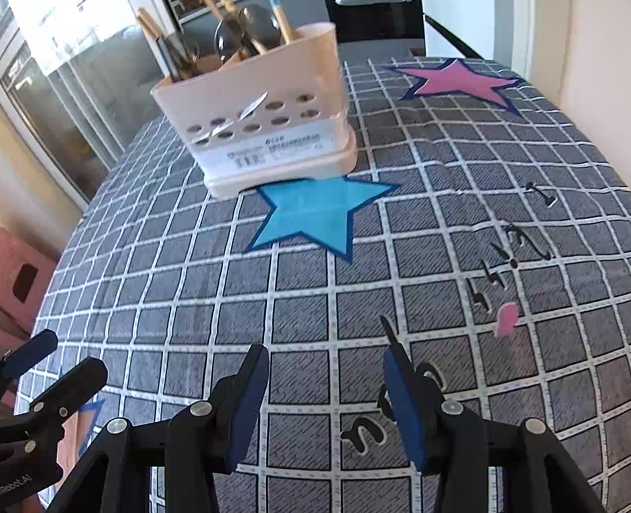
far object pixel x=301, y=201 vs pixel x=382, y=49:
Pixel x=382, y=49.
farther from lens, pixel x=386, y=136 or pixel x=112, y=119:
Pixel x=112, y=119.
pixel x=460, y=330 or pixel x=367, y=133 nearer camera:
Pixel x=460, y=330.
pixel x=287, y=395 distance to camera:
6 in.
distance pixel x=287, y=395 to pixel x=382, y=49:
78 in.
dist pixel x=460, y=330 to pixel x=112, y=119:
34 in.
